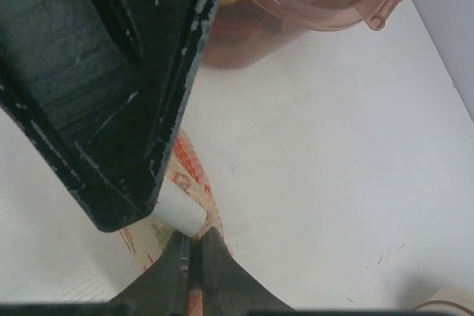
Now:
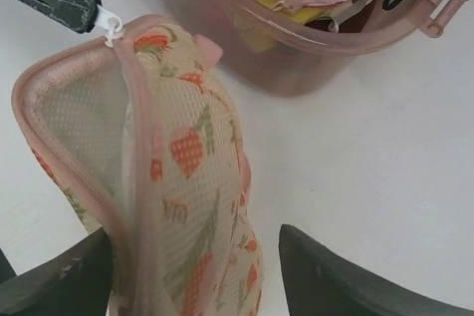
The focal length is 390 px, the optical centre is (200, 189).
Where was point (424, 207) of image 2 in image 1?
[327, 194]
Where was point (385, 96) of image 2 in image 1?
[301, 84]
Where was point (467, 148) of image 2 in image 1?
[361, 142]
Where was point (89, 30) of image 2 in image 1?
moved
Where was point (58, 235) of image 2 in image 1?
out of view
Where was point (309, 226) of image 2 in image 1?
[229, 206]
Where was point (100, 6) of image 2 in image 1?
moved
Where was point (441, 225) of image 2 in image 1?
[339, 211]
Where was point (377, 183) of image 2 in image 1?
[291, 168]
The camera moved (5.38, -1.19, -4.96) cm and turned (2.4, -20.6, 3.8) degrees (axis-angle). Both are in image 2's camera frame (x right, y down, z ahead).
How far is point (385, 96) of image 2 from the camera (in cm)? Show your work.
In image 1: (301, 84)
Lens distortion: small
With the camera's turn undone = (301, 84) rotated by (-2.4, 20.6, -3.8) degrees = (463, 72)
Disparity in x = 463 − 385 = 78 px
Pixels from centre = 463 − 200 = 263 px
Depth = (focal length × move right − pixels from centre × move ahead) / disparity = (390 × 5.38 − 263 × (-4.96)) / 78 = (2098.2 − (-1304.48)) / 78 = 3402.68 / 78 = 43.6 cm
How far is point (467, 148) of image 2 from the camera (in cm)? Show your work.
In image 1: (361, 142)
Lens distortion: small
With the camera's turn undone = (361, 142) rotated by (-2.4, 20.6, -3.8) degrees = (558, 130)
Disparity in x = 558 − 467 = 91 px
Pixels from centre = 558 − 200 = 358 px
Depth = (focal length × move right − pixels from centre × move ahead) / disparity = (390 × 5.38 − 358 × (-4.96)) / 91 = (2098.2 − (-1775.68)) / 91 = 3873.88 / 91 = 42.6 cm
